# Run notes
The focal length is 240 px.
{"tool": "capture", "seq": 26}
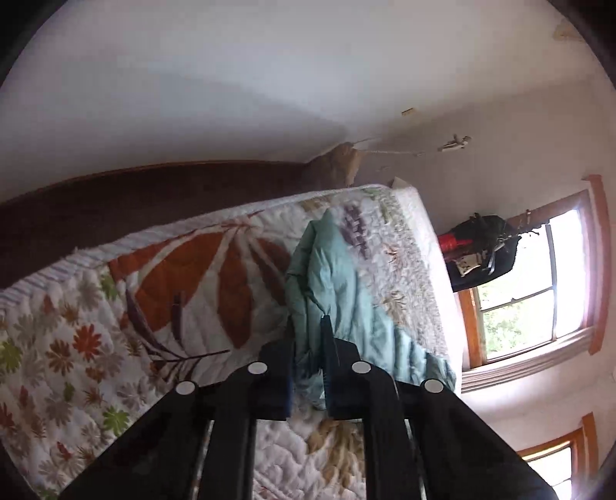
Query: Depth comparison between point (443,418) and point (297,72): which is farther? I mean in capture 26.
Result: point (297,72)
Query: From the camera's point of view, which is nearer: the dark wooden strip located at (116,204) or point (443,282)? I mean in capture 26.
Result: dark wooden strip located at (116,204)
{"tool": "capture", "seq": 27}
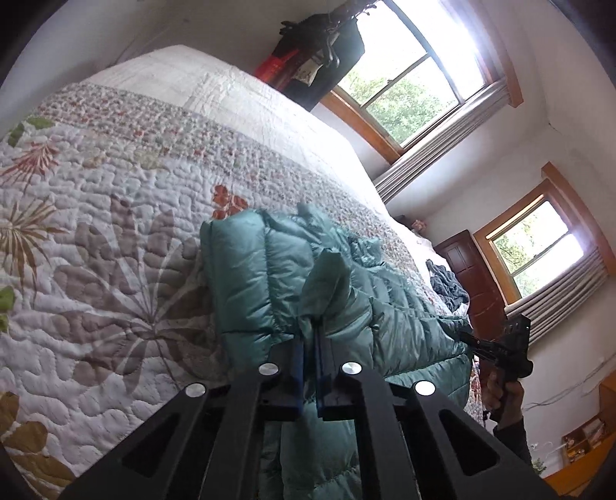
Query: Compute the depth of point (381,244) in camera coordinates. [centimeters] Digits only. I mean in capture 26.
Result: 37.0
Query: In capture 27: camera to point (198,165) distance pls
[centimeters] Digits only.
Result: 27.9
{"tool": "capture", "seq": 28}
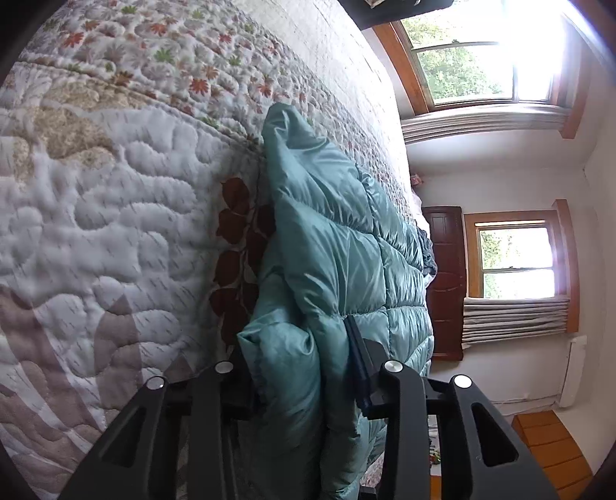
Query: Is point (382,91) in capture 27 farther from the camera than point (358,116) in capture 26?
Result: Yep.
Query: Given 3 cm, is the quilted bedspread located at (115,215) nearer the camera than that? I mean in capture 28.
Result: Nope.
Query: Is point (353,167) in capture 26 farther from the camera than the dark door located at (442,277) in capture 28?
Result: Nope.
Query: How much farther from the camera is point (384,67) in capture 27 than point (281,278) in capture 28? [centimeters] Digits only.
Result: 127.2
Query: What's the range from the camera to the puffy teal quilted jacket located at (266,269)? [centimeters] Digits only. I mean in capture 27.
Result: 19.3
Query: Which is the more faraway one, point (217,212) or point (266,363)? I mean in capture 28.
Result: point (217,212)
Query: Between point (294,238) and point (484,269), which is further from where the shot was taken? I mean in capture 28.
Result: point (484,269)
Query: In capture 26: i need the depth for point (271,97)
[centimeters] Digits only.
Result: 63.5
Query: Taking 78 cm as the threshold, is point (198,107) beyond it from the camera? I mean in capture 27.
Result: Nope.
